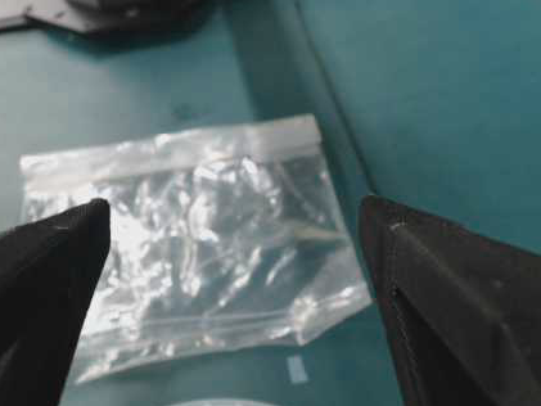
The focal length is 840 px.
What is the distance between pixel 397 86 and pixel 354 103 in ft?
0.130

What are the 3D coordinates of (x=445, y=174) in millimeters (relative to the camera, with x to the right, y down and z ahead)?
(121, -20, 585)

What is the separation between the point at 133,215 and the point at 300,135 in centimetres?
14.0

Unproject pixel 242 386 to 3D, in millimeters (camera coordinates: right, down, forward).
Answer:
(-16, 103, 471)

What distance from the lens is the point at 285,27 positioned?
0.740 m

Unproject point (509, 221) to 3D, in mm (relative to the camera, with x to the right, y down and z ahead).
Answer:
(154, 12, 548)

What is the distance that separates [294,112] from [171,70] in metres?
0.126

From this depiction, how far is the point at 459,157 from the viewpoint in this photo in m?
0.596

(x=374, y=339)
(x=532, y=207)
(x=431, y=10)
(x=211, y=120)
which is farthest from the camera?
(x=431, y=10)

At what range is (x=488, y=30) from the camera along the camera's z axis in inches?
27.99

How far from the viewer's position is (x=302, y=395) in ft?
1.521

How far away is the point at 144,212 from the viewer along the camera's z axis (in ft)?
1.898

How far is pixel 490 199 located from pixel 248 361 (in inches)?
7.90

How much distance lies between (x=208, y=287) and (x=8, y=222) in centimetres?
16.4

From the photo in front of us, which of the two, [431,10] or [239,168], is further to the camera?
[431,10]

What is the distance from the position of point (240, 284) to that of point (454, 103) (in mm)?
234

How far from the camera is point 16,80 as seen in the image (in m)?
0.717

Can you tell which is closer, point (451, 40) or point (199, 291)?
point (199, 291)

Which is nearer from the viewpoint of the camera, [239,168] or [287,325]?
[287,325]

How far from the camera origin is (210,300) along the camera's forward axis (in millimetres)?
517

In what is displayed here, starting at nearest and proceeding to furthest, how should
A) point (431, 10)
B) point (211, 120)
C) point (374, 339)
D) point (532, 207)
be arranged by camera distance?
point (374, 339) < point (532, 207) < point (211, 120) < point (431, 10)

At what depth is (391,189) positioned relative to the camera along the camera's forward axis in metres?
0.577

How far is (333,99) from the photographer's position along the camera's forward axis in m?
0.658
